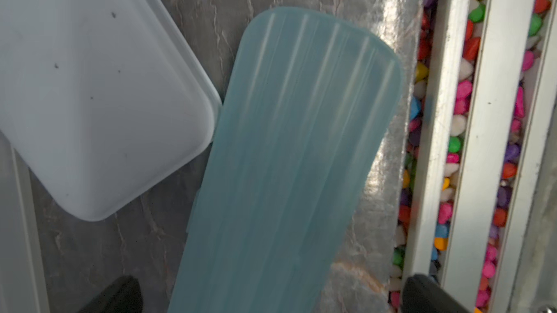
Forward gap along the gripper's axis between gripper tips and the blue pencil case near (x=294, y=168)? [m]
The blue pencil case near (x=294, y=168): 0.051 m.
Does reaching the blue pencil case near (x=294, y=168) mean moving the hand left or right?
Right, as far as I can tell.
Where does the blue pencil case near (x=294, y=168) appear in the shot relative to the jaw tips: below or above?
In the shot, the blue pencil case near (x=294, y=168) is above the jaw tips.
